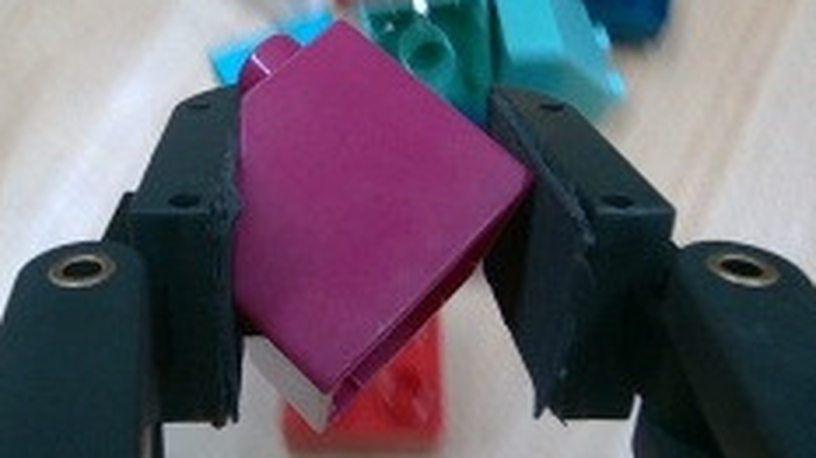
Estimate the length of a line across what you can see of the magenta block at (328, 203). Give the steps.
Actual span ≈ 3.8 cm
Edge pixels: (240, 309), (424, 89)
Apparent span = √((424 − 240)² + (309 − 89)²) = 287 px
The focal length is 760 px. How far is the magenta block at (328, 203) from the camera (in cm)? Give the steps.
Distance = focal length × actual span ÷ apparent span = 760 × 3.8 ÷ 287 = 10.1 cm
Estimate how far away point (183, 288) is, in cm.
8.1
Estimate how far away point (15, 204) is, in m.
0.20
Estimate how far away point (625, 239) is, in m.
0.08
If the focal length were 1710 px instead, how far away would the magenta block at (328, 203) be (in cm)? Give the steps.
Distance = focal length × actual span ÷ apparent span = 1710 × 3.8 ÷ 287 = 22.6 cm
